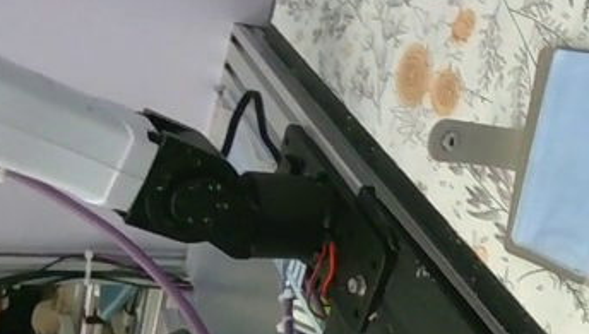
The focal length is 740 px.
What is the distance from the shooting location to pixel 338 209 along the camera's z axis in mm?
534

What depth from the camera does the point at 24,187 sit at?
31.81 inches

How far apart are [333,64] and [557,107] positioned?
27.0 cm

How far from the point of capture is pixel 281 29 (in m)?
0.689

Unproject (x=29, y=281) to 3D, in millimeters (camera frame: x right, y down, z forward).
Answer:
(-282, 127, 849)

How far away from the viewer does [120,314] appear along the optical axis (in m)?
1.127

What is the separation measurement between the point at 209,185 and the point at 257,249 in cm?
6.4

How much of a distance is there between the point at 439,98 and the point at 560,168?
0.131 metres

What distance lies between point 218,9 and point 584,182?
1.789ft

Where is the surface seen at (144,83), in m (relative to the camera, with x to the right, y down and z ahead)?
(-0.148, -0.083, 0.805)

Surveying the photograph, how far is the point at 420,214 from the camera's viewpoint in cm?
45.7

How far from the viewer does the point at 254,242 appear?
51.5 cm

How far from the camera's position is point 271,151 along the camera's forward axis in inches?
24.73

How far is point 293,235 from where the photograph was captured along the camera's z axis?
1.735 feet

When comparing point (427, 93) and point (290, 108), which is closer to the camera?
point (427, 93)

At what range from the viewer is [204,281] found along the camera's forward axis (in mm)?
835

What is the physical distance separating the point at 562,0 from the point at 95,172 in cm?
28.0

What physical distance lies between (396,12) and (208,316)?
1.455 feet

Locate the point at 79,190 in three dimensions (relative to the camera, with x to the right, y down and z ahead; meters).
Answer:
(-0.123, 0.016, 0.461)
